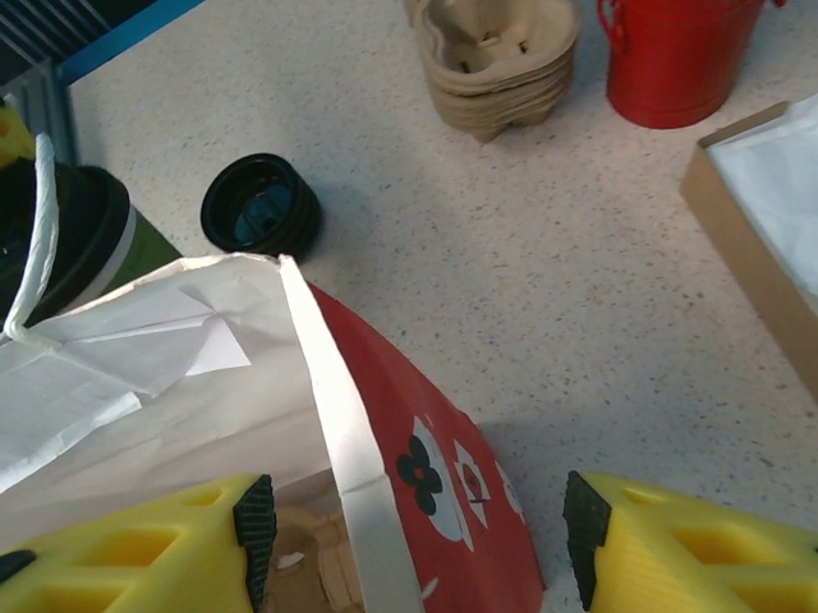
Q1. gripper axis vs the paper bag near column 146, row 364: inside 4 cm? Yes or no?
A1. no

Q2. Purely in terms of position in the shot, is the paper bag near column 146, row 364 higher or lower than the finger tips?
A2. higher

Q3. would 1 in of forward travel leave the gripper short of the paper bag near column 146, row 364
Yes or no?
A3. yes

